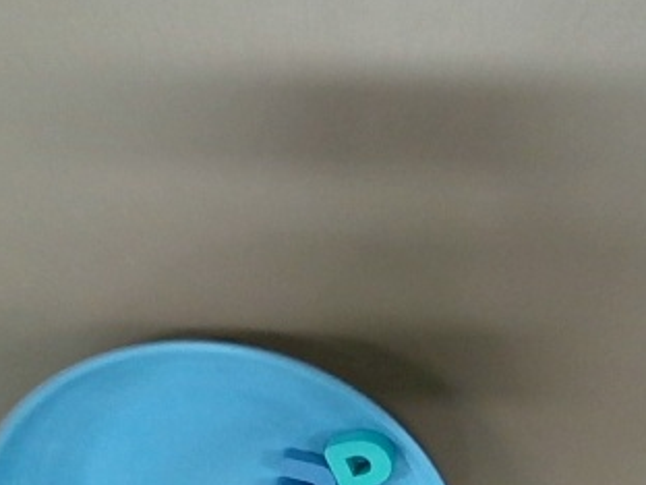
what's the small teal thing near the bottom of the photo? it looks like a chunky toy letter d.
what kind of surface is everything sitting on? a plain greyish-brown surface
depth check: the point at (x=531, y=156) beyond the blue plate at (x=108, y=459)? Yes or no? No.
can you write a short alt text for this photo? a blue plate with a teal letter on it, partly in view on a plain brownish surface.
